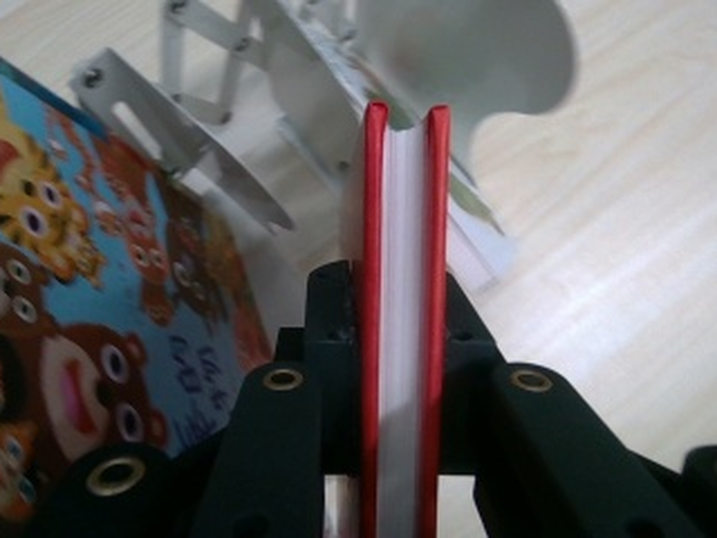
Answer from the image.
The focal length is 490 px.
Input: Pixel [554, 319] and pixel [310, 99]: which is further from the camera? Tell me briefly.
Output: Out of pixel [554, 319] and pixel [310, 99], the one further from the camera is pixel [554, 319].
Input: How far away from the viewer does pixel [489, 122] sit? Tell me briefly.
Output: The range from the camera to pixel [489, 122] is 14.7 inches.
Input: Give an estimate of the distance between pixel [70, 149] and pixel [310, 99]. Tell me briefly.
Output: Measured point to point, pixel [70, 149] and pixel [310, 99] are 6.3 inches apart.
